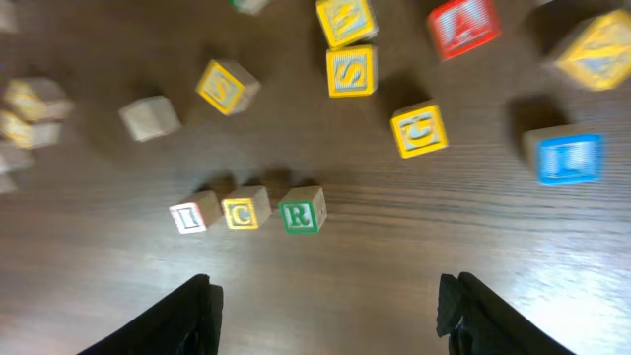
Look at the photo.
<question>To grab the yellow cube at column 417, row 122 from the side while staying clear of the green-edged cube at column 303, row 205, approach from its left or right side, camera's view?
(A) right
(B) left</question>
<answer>A</answer>
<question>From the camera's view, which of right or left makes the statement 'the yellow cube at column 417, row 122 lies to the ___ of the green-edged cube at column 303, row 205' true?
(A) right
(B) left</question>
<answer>A</answer>
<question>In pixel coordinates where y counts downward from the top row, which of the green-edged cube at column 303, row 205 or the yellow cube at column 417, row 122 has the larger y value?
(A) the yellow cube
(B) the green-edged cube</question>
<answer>B</answer>
